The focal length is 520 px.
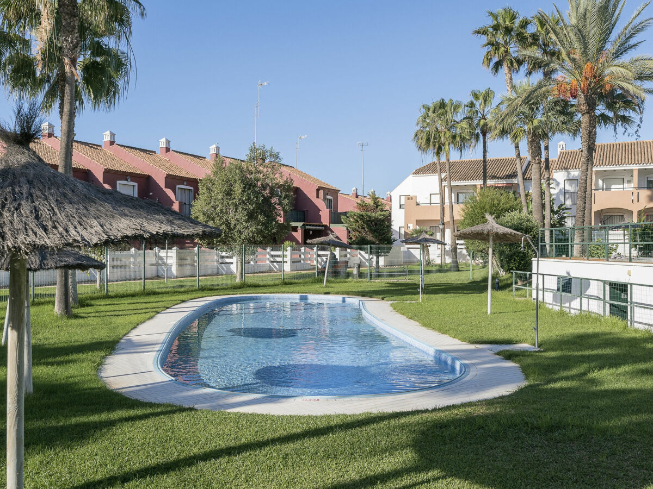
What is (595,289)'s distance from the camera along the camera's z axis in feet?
49.3

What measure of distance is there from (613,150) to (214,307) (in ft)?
117

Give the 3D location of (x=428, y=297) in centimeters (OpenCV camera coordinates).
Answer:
(387, 201, 1977)

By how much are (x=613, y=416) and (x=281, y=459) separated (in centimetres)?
376

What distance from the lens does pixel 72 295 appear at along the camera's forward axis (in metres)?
15.5

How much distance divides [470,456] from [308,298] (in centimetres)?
1630

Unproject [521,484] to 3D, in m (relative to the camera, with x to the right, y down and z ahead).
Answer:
(1.62, 2.00, 4.33)

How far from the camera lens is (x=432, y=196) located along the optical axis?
48250 millimetres

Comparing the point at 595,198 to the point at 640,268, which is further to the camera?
the point at 595,198

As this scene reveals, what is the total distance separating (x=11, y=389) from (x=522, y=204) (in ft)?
98.1

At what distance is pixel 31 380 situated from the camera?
22.9 ft

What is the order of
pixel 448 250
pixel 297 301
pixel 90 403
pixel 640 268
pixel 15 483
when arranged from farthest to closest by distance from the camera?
1. pixel 448 250
2. pixel 297 301
3. pixel 640 268
4. pixel 90 403
5. pixel 15 483

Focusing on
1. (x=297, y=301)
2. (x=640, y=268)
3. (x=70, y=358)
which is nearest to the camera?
(x=70, y=358)

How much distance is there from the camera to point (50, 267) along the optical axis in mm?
7422

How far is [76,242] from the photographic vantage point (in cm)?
390

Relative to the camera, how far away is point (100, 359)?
8914mm

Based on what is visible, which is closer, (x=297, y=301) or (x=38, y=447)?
(x=38, y=447)

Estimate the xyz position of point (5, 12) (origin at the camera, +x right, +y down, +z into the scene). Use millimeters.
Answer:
(-7757, -5625, 12586)

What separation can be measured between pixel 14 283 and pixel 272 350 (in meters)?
8.23

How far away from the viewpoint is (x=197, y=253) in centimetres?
2272

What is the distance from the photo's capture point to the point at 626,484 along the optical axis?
4301 mm

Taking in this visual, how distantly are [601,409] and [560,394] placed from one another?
753 mm

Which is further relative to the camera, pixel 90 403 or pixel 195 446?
pixel 90 403
